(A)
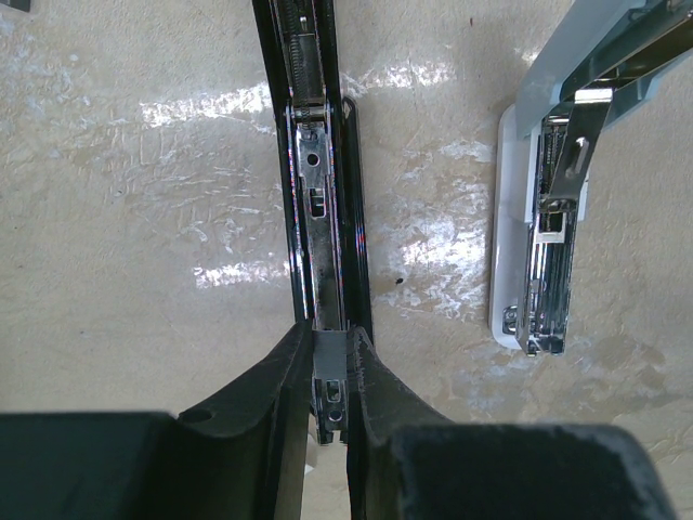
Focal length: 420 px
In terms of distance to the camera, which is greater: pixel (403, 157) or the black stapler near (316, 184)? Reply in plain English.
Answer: As for pixel (403, 157) and the black stapler near (316, 184), the farther away is pixel (403, 157).
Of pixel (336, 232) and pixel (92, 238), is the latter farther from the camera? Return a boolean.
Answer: true
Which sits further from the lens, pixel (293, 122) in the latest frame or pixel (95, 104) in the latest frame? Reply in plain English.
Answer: Seen from the camera, of pixel (95, 104) in the latest frame and pixel (293, 122) in the latest frame the further one is pixel (95, 104) in the latest frame.
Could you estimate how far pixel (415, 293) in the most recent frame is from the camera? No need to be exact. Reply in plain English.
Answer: From where the picture was taken, pixel (415, 293) in the most recent frame is about 19 centimeters away.
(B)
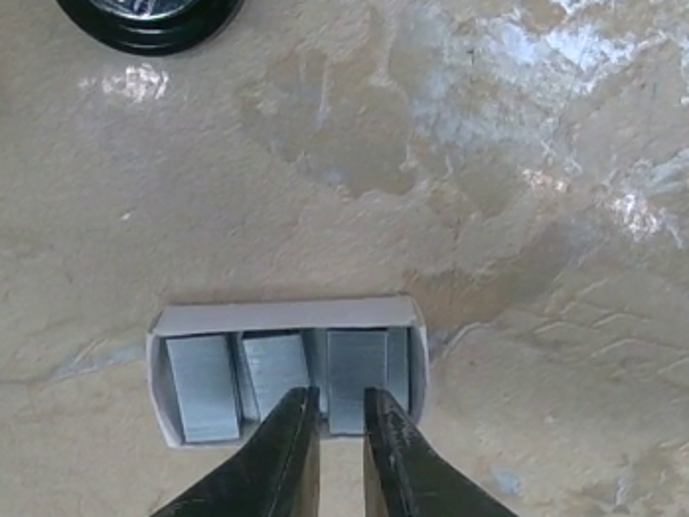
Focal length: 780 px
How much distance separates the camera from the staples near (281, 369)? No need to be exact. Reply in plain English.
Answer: The distance from the camera to the staples near (281, 369) is 16 centimeters.
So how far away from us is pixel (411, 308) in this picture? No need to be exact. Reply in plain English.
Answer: Looking through the camera, pixel (411, 308) is about 16 centimeters away.
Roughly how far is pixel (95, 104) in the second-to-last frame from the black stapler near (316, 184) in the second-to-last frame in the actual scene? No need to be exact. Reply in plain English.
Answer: A straight line from pixel (95, 104) in the second-to-last frame to the black stapler near (316, 184) in the second-to-last frame would be 10 centimeters long.
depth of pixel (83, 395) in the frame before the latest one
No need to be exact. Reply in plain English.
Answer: The distance from the camera to pixel (83, 395) in the frame before the latest one is 22 centimeters.
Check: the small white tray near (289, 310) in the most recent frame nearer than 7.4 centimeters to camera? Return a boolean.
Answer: false
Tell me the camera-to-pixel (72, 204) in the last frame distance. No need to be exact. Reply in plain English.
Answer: Seen from the camera, pixel (72, 204) in the last frame lies at a depth of 16 centimeters.
